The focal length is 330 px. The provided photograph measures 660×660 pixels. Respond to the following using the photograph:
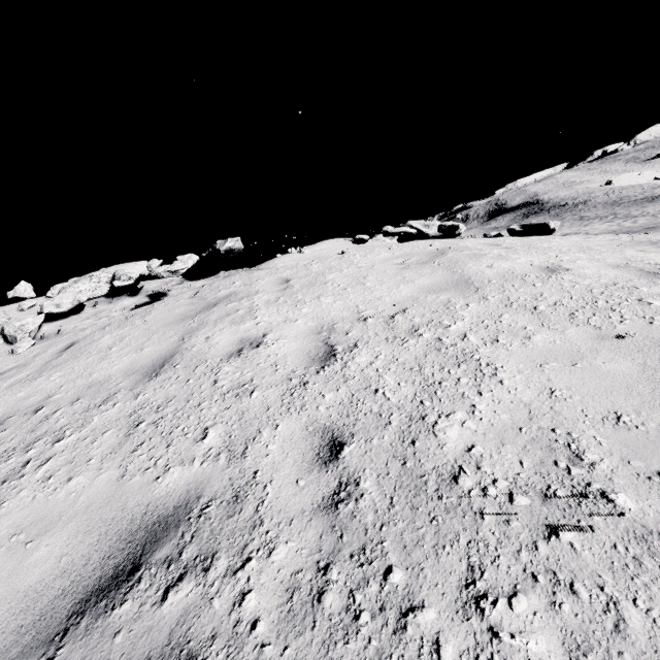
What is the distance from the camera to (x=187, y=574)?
1.81 meters

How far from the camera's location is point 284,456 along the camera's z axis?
7.98 ft

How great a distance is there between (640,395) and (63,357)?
7319 mm

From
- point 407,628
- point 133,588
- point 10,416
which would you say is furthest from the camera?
point 10,416

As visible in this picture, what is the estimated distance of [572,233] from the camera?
4572cm

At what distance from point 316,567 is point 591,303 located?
3.38 m

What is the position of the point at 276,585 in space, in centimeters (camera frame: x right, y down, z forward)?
(-26, 126, 163)

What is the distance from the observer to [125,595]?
179 cm

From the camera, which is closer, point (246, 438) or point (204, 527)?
point (204, 527)

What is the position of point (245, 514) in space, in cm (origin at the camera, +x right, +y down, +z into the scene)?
(-53, 115, 207)

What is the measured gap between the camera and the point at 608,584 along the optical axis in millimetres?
1274

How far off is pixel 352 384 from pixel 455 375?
896 mm

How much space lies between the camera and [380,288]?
516 centimetres

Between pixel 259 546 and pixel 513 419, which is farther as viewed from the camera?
pixel 513 419

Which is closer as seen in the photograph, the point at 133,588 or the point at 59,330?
the point at 133,588

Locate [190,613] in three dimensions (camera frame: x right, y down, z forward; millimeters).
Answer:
(-686, 1391, 1621)

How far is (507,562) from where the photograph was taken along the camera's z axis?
1.44 m

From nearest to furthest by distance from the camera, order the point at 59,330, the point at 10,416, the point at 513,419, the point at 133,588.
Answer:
the point at 133,588, the point at 513,419, the point at 10,416, the point at 59,330

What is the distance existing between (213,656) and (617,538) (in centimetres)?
180

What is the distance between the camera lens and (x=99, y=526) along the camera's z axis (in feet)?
7.36

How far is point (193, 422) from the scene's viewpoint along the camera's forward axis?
9.77ft

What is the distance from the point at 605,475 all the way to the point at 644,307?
2.08m

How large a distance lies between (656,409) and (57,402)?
570cm
